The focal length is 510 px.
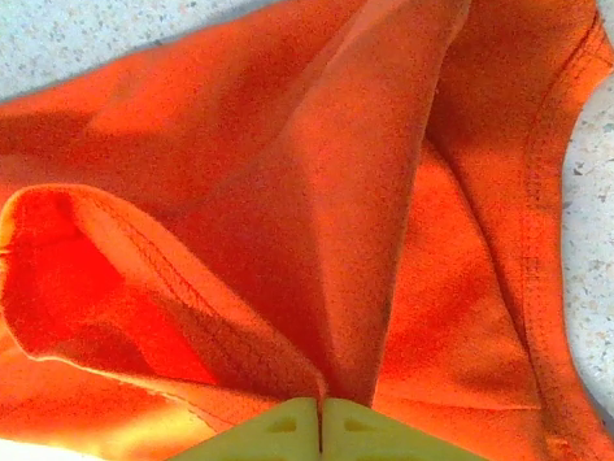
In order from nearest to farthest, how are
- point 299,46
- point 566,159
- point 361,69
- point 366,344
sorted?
point 366,344 < point 361,69 < point 566,159 < point 299,46

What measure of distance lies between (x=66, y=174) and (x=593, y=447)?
0.927 ft

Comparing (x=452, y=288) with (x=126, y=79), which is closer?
(x=452, y=288)

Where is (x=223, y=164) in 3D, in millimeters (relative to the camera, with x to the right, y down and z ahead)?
(-39, -31, 242)

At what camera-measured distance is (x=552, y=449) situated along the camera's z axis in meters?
0.185

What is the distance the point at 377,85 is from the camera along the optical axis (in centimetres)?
14.0

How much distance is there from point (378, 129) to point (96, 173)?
0.638 feet

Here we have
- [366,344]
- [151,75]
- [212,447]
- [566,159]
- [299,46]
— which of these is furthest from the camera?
[151,75]

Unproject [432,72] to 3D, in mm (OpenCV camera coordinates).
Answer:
(34, -43, 138)

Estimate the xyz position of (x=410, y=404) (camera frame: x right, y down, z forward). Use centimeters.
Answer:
(4.2, 7.0, 20.1)

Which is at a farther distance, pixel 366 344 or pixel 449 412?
pixel 449 412

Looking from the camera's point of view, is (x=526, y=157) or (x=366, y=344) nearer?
(x=366, y=344)

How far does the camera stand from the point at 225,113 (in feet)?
0.801

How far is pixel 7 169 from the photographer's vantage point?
11.79 inches

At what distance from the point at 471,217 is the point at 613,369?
2.97 inches

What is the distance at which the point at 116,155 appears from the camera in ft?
0.895

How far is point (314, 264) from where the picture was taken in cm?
13.1

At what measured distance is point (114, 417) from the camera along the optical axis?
283mm

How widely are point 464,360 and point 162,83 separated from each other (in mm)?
192

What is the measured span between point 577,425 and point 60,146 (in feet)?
0.969

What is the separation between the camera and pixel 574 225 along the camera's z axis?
0.608ft

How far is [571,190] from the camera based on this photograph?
0.185 m

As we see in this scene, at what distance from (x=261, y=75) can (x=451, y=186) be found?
102 mm
